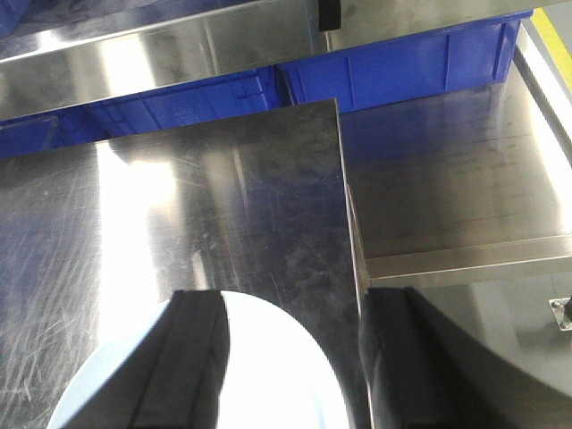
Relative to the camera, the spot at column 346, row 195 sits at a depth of 13.9 inches.
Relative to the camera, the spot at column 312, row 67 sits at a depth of 36.0 inches.
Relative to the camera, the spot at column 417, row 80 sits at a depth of 37.4 inches.
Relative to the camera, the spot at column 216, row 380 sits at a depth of 3.7 inches.
